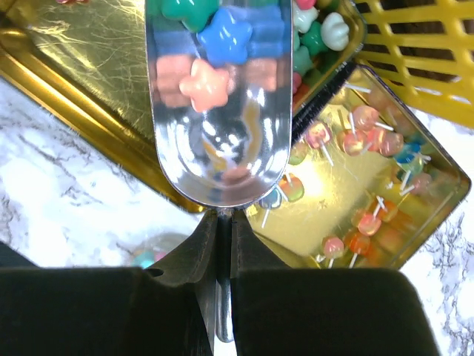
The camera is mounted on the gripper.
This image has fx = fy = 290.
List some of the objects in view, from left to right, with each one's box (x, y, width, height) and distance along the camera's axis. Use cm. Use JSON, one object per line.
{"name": "gold tray", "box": [0, 0, 366, 213], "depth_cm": 19.6}
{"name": "pink star candy", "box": [179, 59, 51, 54], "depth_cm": 12.6}
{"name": "blue star candy", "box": [197, 8, 56, 59], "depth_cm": 12.0}
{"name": "gold tray", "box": [247, 67, 224, 201], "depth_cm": 28.6}
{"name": "lollipop", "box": [258, 188, 23, 40], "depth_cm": 25.3}
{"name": "lollipop", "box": [289, 142, 21, 23], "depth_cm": 24.8}
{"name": "white candy", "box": [292, 1, 27, 32], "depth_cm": 20.2}
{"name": "green star candy", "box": [293, 46, 20, 31], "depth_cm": 21.5}
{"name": "green star candy", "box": [293, 29, 8, 23], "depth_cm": 20.6}
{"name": "green star candy", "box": [301, 22, 27, 34], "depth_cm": 21.1}
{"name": "lollipop", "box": [305, 121, 29, 45], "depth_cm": 24.4}
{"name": "white candy", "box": [321, 13, 29, 38], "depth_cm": 19.1}
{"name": "lollipop", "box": [323, 235, 21, 33], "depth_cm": 29.6}
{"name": "lollipop", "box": [347, 232, 23, 36], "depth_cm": 30.1}
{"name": "lollipop", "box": [352, 105, 41, 26], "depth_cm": 24.9}
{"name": "yellow plastic basket", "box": [354, 0, 120, 128], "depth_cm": 15.7}
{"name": "lollipop", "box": [379, 132, 25, 24], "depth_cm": 26.4}
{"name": "lollipop", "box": [400, 173, 33, 24], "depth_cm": 27.9}

